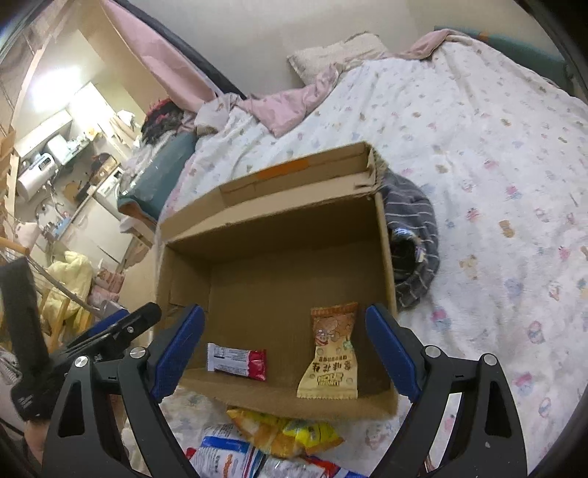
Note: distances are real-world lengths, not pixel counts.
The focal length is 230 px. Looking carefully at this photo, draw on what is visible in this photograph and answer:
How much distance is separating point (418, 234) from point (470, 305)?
10.4 centimetres

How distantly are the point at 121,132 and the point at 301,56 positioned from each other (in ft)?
8.168

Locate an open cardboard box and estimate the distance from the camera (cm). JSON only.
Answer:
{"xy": [279, 227], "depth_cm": 24.0}

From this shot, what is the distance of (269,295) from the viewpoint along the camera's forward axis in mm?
303

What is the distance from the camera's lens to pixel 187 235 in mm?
268

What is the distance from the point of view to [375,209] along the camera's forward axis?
0.637 feet

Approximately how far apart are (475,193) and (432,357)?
11.82 inches

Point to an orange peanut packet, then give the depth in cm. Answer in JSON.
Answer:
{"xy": [333, 351], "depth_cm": 20.6}

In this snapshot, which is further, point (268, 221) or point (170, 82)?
point (170, 82)

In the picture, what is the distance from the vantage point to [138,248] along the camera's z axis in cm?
214.6

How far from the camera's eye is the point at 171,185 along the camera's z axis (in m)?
0.589

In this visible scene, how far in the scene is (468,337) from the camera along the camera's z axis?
0.544 ft

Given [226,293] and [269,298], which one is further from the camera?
[226,293]

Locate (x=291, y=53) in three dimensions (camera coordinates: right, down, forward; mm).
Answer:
(43, -1238, 1079)

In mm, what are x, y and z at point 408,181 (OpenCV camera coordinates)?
(188, -97, 298)

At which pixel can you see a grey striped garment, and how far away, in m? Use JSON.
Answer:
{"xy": [415, 235], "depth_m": 0.219}

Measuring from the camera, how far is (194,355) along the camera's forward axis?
29.2cm

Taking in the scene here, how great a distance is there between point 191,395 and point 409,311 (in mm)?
325

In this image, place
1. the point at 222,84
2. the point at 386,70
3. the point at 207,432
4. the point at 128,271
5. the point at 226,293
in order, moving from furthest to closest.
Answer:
the point at 128,271
the point at 222,84
the point at 386,70
the point at 226,293
the point at 207,432

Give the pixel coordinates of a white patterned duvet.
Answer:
(478, 166)

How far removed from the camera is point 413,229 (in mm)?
226
